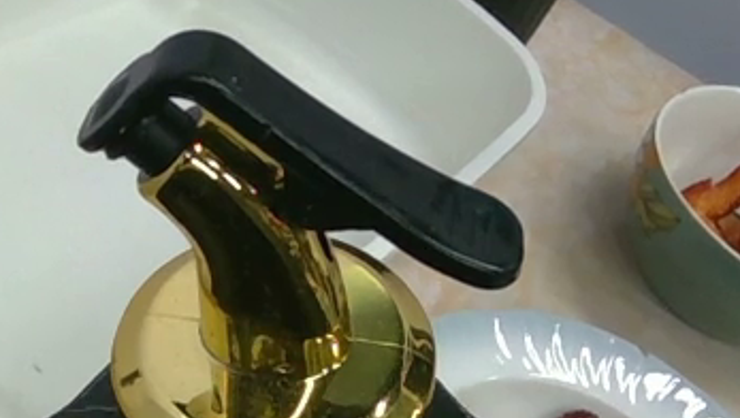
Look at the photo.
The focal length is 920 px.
| point (71,214) ↔ point (657,325) distance (centimeters) | 30.8 |
| dist point (39,205) to point (502,393) (centimeters) | 22.9 |
| closest between point (374,107) and point (39,205) | point (39,205) |
| point (71,214) depth estimate (centimeters) | 42.7 |
| nearer of point (261,348) and point (502,393) | point (261,348) |
